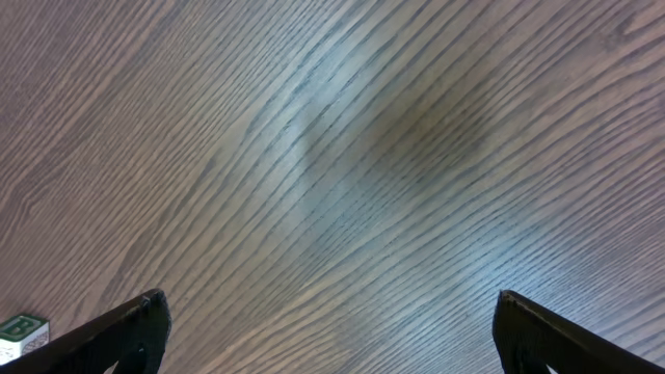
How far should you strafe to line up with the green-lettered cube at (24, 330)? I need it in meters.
0.273 meters left to line up with the green-lettered cube at (24, 330).
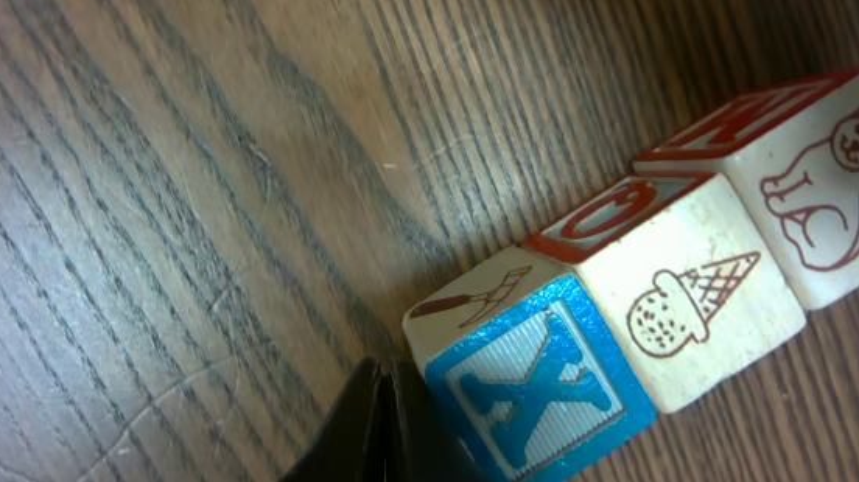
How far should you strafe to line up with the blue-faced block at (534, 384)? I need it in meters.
0.025 meters right to line up with the blue-faced block at (534, 384).
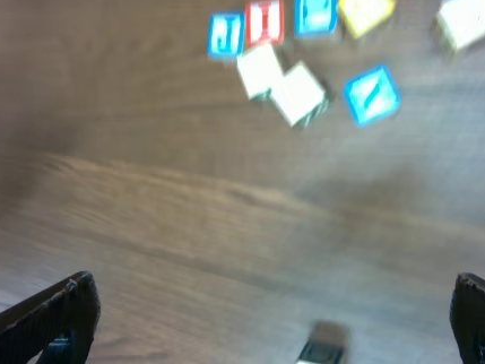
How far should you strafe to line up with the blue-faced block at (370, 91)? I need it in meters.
0.064 meters right to line up with the blue-faced block at (370, 91).
